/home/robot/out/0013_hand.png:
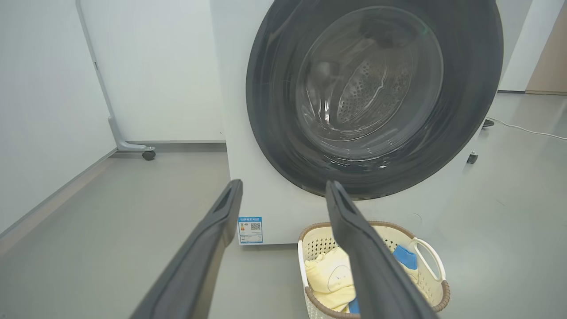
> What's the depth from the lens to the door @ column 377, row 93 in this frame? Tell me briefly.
Roughly 0.488 m from the viewpoint.
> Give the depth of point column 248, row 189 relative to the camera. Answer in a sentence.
I'd say 0.529 m.
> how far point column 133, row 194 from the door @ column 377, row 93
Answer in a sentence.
That's roughly 0.966 m.
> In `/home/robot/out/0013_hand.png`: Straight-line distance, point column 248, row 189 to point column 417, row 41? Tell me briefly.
0.471 m or so.
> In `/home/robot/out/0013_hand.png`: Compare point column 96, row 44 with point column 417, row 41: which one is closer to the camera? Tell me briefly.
Point column 417, row 41, it seems.
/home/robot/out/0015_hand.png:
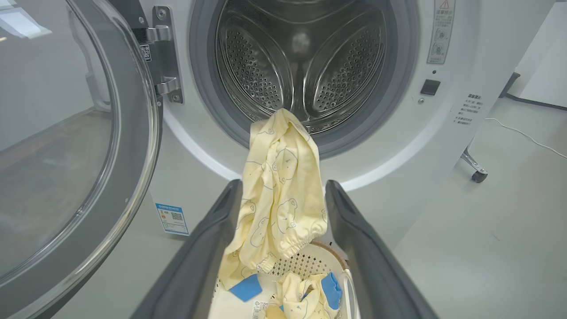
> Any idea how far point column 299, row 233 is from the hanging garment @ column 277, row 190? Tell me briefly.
Looks like 0.097 m.
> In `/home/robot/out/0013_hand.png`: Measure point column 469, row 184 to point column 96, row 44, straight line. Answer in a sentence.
I get 1.763 m.
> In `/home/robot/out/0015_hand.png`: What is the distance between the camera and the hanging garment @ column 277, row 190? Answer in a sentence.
Its depth is about 0.418 m.
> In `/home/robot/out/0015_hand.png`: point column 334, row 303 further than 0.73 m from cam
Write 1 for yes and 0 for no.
0
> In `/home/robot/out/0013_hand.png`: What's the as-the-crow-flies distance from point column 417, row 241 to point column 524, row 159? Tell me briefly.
Around 1.239 m, point to point.
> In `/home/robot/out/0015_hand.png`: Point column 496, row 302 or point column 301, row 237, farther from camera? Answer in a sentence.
Point column 496, row 302 lies farther out.
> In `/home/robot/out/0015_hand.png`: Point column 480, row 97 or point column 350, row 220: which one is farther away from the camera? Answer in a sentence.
That's point column 480, row 97.
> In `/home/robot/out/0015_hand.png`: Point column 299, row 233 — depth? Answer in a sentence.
It's about 0.428 m away.
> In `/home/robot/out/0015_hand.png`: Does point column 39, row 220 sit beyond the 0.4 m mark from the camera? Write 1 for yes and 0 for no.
0
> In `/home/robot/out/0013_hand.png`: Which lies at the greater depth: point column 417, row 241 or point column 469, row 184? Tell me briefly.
Point column 469, row 184, I'd say.
